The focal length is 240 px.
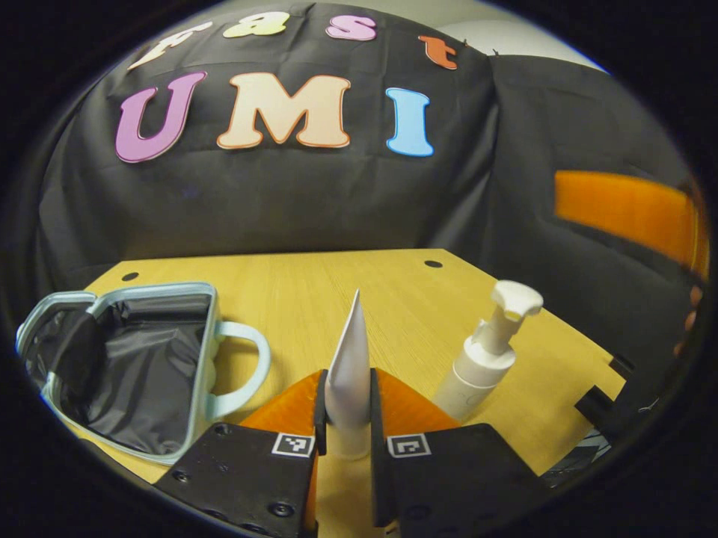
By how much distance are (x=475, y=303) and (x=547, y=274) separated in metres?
0.51

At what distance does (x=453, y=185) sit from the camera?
72.2 centimetres

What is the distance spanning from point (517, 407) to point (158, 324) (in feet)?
1.75

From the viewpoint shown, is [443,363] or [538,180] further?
[538,180]

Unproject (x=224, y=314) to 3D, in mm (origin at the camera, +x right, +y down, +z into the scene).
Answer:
(-229, 88, 355)

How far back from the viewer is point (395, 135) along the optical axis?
58.7 cm

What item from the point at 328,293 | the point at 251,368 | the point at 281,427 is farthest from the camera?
the point at 328,293

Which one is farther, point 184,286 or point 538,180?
point 538,180

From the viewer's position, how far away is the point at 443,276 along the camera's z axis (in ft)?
1.95

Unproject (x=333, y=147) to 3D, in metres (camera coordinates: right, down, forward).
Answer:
(-0.066, -0.364, 0.553)

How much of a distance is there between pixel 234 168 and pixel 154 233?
0.33 m

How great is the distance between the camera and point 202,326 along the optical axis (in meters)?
0.29

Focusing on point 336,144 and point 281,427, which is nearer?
point 281,427

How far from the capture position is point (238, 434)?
57 mm

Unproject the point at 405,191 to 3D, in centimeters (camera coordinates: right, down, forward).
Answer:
(14.1, -26.5, 67.7)

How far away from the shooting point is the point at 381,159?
0.61 m

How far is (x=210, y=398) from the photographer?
167 mm

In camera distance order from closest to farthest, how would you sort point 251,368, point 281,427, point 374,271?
point 281,427 < point 251,368 < point 374,271

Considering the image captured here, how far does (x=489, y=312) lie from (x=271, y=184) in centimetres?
62.3

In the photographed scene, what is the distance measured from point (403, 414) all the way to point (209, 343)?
228 millimetres

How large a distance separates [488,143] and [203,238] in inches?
39.96

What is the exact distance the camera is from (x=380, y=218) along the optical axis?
0.70 m

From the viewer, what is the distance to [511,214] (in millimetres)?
701
